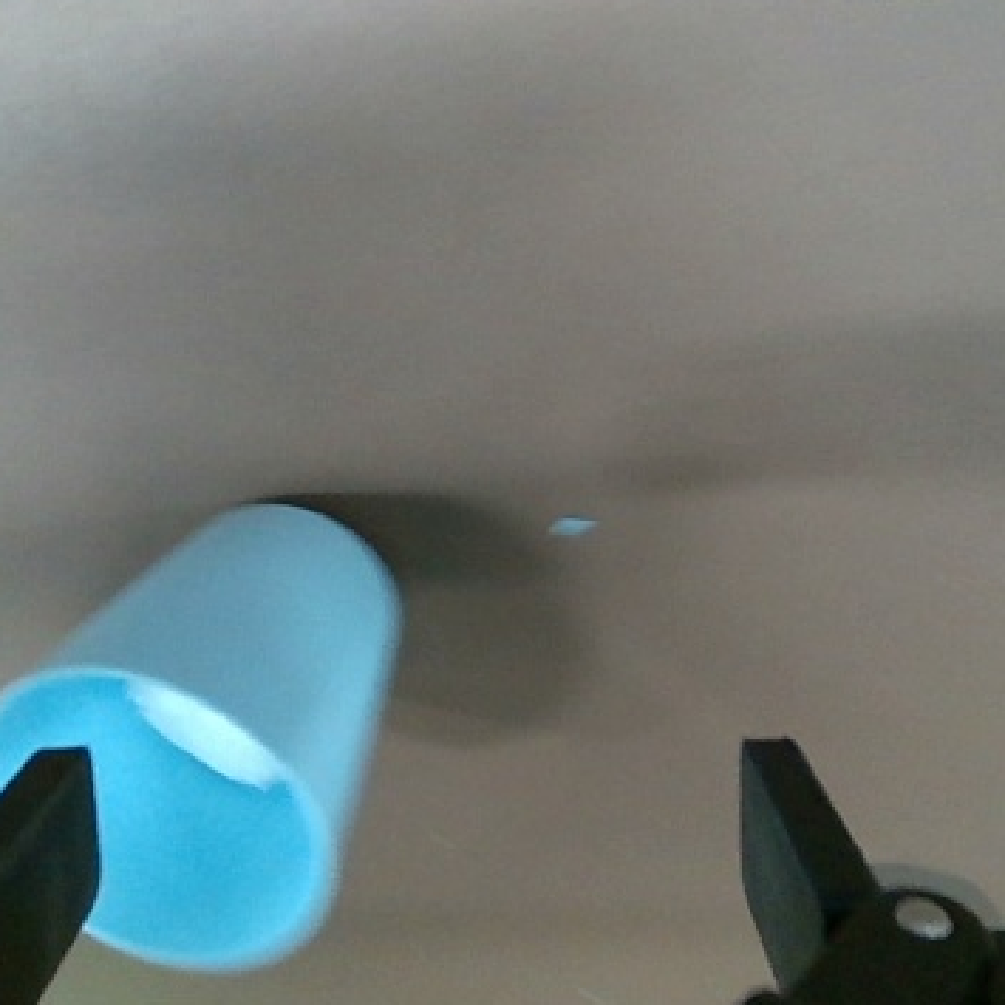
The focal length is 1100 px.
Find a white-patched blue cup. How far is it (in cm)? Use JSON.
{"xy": [222, 692], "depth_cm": 19.4}
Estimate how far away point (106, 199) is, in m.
0.252
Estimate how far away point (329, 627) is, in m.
0.231
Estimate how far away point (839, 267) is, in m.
0.227
